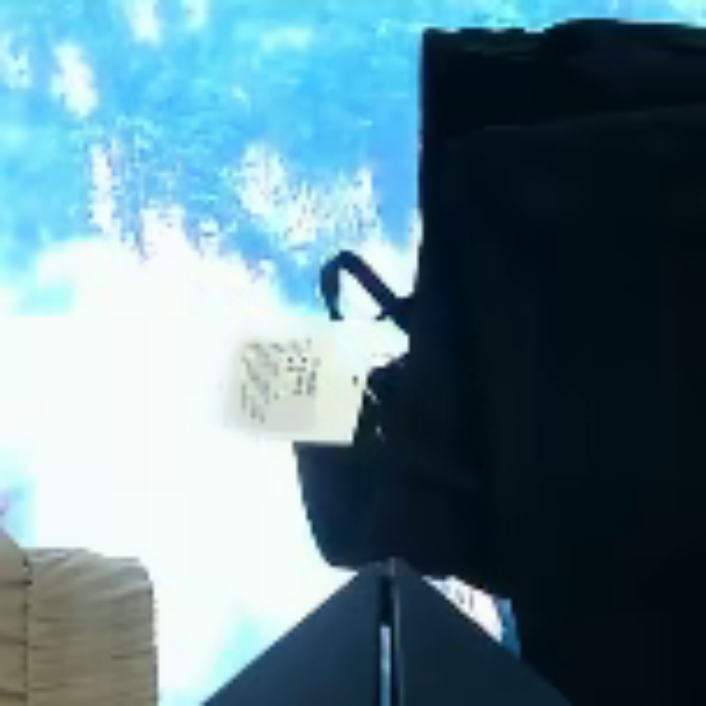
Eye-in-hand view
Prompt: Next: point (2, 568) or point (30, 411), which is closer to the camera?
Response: point (2, 568)

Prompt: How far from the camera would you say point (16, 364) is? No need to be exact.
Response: approximately 49 cm

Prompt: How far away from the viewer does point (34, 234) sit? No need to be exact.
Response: approximately 50 cm

